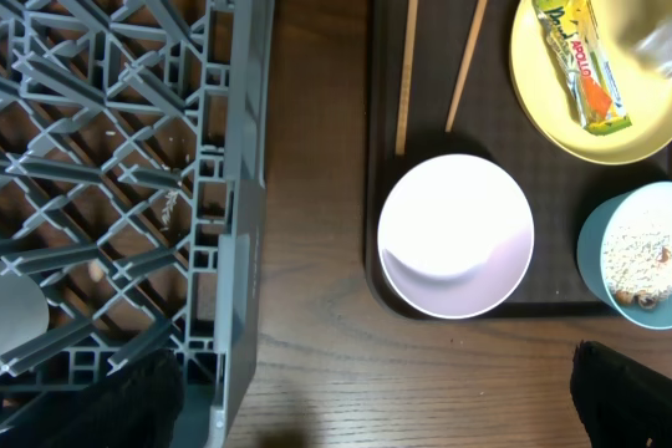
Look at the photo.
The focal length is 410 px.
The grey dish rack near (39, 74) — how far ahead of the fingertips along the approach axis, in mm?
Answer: 155 mm
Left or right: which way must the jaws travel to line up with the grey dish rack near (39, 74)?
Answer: left
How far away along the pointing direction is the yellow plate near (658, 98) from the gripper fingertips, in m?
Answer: 0.306 m
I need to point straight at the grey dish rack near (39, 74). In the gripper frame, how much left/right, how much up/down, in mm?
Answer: 175 mm to the left, 51 mm up
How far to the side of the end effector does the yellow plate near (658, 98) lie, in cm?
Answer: 26.2 cm to the right
